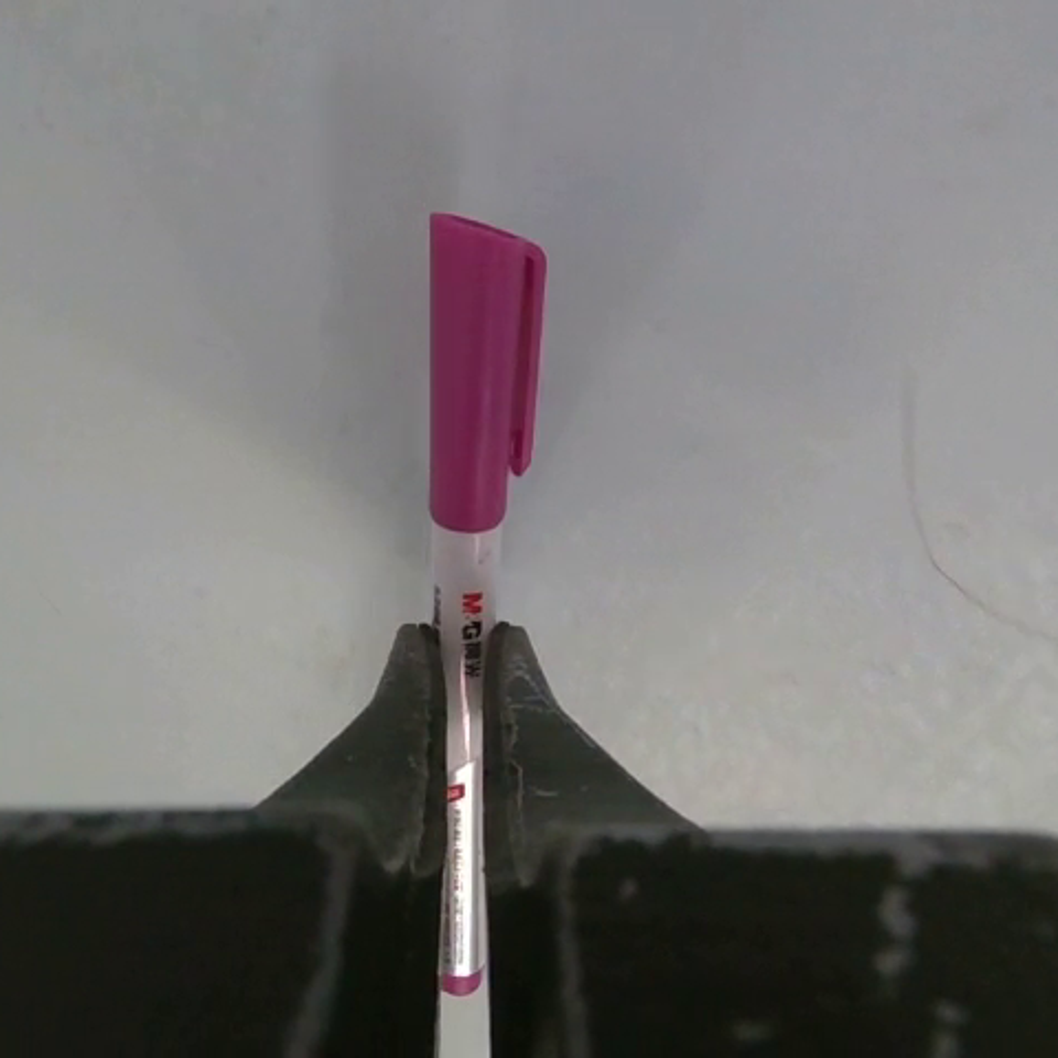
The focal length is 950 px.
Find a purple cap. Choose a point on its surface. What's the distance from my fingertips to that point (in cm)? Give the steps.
Where the fingertips would meet: at (469, 644), depth ≈ 14.9 cm
Purple cap: at (488, 263), depth ≈ 11.6 cm
Forward = object depth - fingertip depth = 11.6 - 14.9 = -3.3 cm
Right of the fingertips ≈ 0.3 cm
Down from the fingertips ≈ -5.0 cm
Distance = √(forward² + right² + down²) = √((-3.3)² + 0.3² + (-5.0)²) = 6.0 cm
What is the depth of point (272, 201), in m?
0.14
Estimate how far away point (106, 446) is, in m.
0.15
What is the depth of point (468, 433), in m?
0.13
